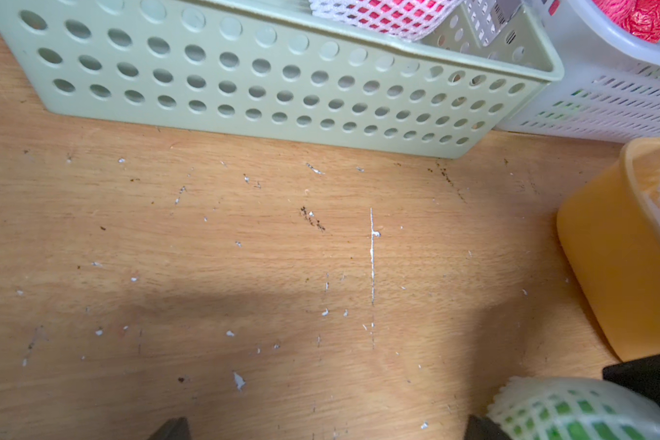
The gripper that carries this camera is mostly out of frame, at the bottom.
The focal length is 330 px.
gripper advance to level with the netted green apple at 572,429 (centimetres): 2
lateral gap from the fingertips to the netted green apple at 572,429 (centimetres; count right as positive): 10
the yellow tray at 621,267 left or right of hand: right
gripper advance needed to reach the yellow tray at 621,267 (centimetres): 12
